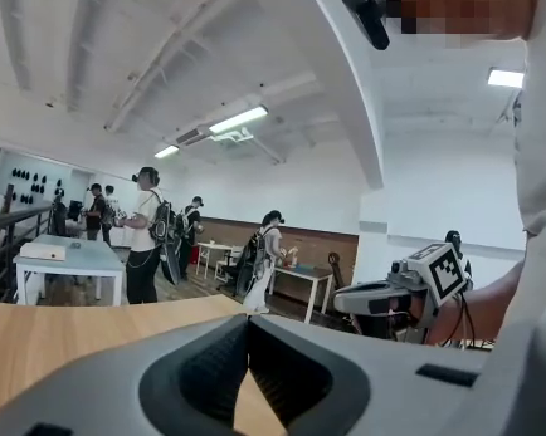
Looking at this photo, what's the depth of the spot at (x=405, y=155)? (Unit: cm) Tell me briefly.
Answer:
The spot at (x=405, y=155) appears at a camera distance of 266.8 cm.
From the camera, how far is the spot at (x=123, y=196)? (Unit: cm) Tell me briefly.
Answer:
In this image, the depth of the spot at (x=123, y=196) is roughly 451.0 cm.
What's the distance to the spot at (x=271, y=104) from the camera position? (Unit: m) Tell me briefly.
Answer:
Along the camera's viewing axis, the spot at (x=271, y=104) is 2.754 m out.
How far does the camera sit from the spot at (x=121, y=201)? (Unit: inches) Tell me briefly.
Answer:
Seen from the camera, the spot at (x=121, y=201) lies at a depth of 175.4 in.
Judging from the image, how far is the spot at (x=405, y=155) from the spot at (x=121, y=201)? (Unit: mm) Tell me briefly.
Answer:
The 3D distance between the spot at (x=405, y=155) and the spot at (x=121, y=201) comes to 6705 mm.
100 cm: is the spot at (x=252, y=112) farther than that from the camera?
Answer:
yes
